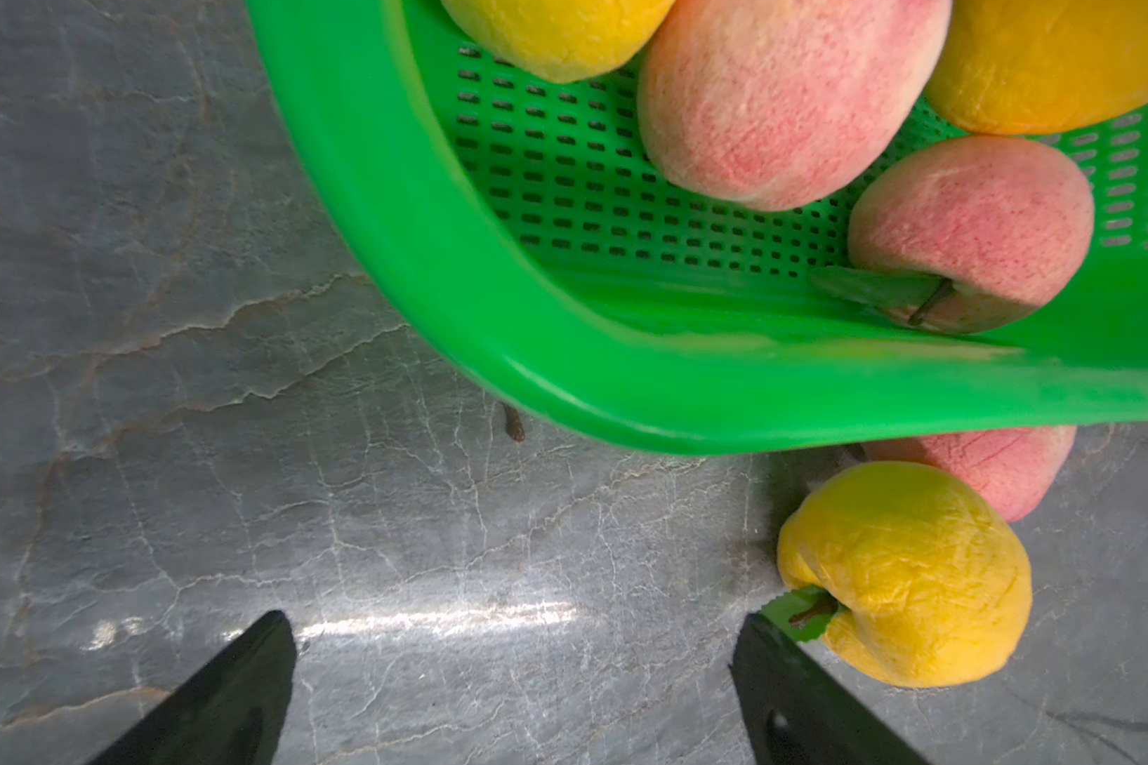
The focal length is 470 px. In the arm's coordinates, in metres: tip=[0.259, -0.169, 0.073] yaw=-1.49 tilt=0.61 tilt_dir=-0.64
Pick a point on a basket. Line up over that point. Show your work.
Basket: pixel (461, 179)
Where the gripper would land: (425, 536)
Gap right in the picture ≈ -0.019 m, ignoring height (the point only appears right of the landing spot because of the viewpoint)
Gap up in the picture ≈ 0.073 m
Picture right, in the arm's axes = (cos(yaw), sin(yaw)) = (cos(-1.49), sin(-1.49)) = (0.081, -0.997)
Picture up, in the arm's axes = (-sin(yaw), cos(yaw)) = (0.997, 0.081)
Move = gap right · picture right + gap up · picture up = -0.019 · (0.081, -0.997) + 0.073 · (0.997, 0.081) = (0.071, 0.025) m
Target = tip + move = (0.259, -0.169) + (0.071, 0.025) = (0.330, -0.144) m
Distance to move = √(0.071² + 0.025²) = 0.075 m
Already lined up (within 0.02 m)? 0.075 ≥ 0.02, so no
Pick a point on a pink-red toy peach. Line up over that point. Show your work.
Pink-red toy peach: pixel (793, 50)
Where the gripper would land: (425, 536)
Gap right in the picture ≈ 0.073 m
Gap up in the picture ≈ 0.122 m
Picture right, in the arm's axes = (cos(yaw), sin(yaw)) = (cos(-1.49), sin(-1.49)) = (0.081, -0.997)
Picture up, in the arm's axes = (-sin(yaw), cos(yaw)) = (0.997, 0.081)
Move = gap right · picture right + gap up · picture up = 0.073 · (0.081, -0.997) + 0.122 · (0.997, 0.081) = (0.128, -0.063) m
Target = tip + move = (0.259, -0.169) + (0.128, -0.063) = (0.387, -0.232) m
Distance to move = √(0.128² + (-0.063)²) = 0.143 m
Already lined up (within 0.02 m)? 0.143 ≥ 0.02, so no
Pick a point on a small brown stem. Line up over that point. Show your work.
Small brown stem: pixel (948, 287)
Where the gripper would land: (425, 536)
Gap right in the picture ≈ 0.195 m
Gap up in the picture ≈ 0.079 m
Picture right, in the arm's axes = (cos(yaw), sin(yaw)) = (cos(-1.49), sin(-1.49)) = (0.081, -0.997)
Picture up, in the arm's axes = (-sin(yaw), cos(yaw)) = (0.997, 0.081)
Move = gap right · picture right + gap up · picture up = 0.195 · (0.081, -0.997) + 0.079 · (0.997, 0.081) = (0.095, -0.188) m
Target = tip + move = (0.259, -0.169) + (0.095, -0.188) = (0.354, -0.357) m
Distance to move = √(0.095² + (-0.188)²) = 0.211 m
Already lined up (within 0.02 m)? 0.211 ≥ 0.02, so no
